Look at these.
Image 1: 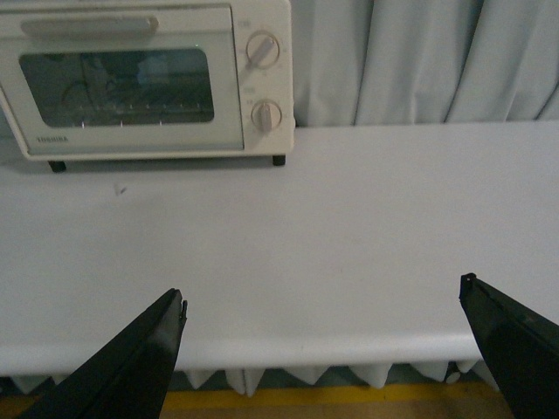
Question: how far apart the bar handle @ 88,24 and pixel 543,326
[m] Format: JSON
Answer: {"estimate_m": 0.492}

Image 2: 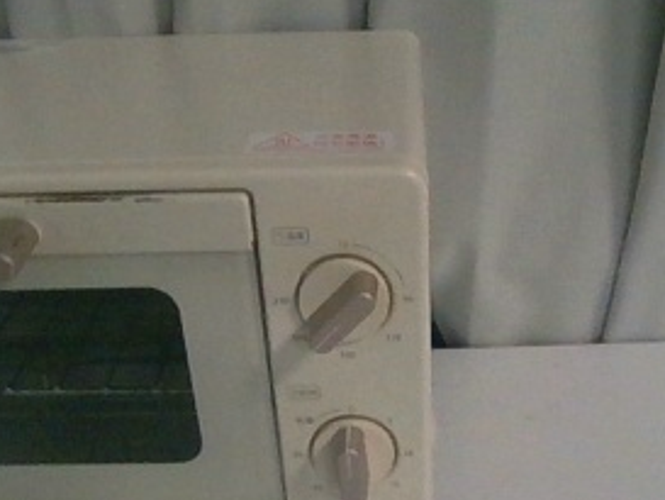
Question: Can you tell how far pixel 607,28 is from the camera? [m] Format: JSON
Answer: {"estimate_m": 0.517}

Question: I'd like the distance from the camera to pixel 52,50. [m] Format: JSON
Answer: {"estimate_m": 0.515}

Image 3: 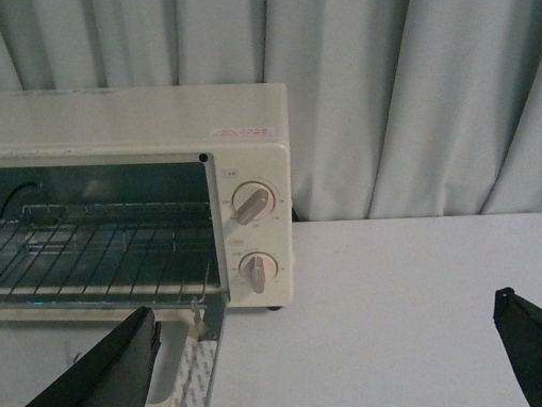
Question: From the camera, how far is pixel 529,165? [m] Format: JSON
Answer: {"estimate_m": 0.553}

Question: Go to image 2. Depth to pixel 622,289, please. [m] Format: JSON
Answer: {"estimate_m": 0.587}

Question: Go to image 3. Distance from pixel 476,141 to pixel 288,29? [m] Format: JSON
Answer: {"estimate_m": 0.281}

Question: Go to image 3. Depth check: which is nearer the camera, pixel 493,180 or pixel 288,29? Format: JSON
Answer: {"estimate": "pixel 288,29"}

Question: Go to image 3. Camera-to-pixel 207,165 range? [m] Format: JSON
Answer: {"estimate_m": 0.352}

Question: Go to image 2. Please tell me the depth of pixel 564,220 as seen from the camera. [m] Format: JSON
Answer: {"estimate_m": 0.569}

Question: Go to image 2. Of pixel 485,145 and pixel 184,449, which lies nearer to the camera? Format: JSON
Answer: {"estimate": "pixel 184,449"}

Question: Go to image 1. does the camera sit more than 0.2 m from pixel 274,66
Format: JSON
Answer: {"estimate": true}

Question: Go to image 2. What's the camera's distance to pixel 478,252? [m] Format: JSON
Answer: {"estimate_m": 0.578}

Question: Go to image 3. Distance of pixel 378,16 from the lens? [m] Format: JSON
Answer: {"estimate_m": 0.476}

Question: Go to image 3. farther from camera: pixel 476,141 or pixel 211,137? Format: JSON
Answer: {"estimate": "pixel 476,141"}

